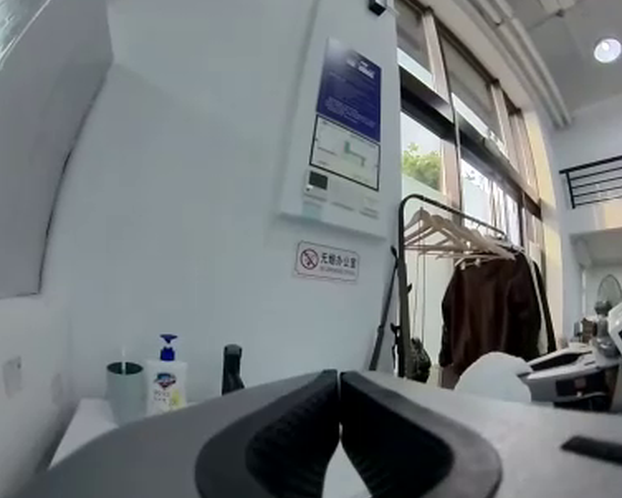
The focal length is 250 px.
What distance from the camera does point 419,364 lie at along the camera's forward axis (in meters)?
0.816

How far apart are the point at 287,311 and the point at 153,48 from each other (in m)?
0.949

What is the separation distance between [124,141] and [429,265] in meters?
1.592

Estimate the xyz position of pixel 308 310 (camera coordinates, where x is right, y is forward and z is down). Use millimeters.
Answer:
(-10, 786, 196)

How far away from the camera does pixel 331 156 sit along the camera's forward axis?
0.839 m

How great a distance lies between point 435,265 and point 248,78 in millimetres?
1449

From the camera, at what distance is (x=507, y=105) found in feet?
11.302

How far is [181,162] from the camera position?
64.7 centimetres

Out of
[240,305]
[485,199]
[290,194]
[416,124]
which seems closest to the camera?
[240,305]

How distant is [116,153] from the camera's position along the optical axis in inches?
22.22

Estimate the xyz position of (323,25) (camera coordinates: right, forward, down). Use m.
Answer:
(0.032, 0.908, -1.013)

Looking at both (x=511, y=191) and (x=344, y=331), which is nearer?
(x=344, y=331)

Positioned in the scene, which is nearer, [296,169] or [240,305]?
[240,305]

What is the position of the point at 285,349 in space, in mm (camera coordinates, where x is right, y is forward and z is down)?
(-82, 735, 309)

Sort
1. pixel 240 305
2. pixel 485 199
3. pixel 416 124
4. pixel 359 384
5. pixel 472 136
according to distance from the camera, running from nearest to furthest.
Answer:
1. pixel 359 384
2. pixel 240 305
3. pixel 416 124
4. pixel 472 136
5. pixel 485 199

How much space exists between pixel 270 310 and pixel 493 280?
46.39 inches

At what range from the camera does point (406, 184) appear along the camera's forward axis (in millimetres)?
1572

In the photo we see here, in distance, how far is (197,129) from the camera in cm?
67.4

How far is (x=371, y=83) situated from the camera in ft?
3.245

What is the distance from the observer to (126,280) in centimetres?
56.0

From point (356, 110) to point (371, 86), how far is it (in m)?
0.200

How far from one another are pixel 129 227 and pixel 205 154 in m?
0.288

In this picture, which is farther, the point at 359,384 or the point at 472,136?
the point at 472,136
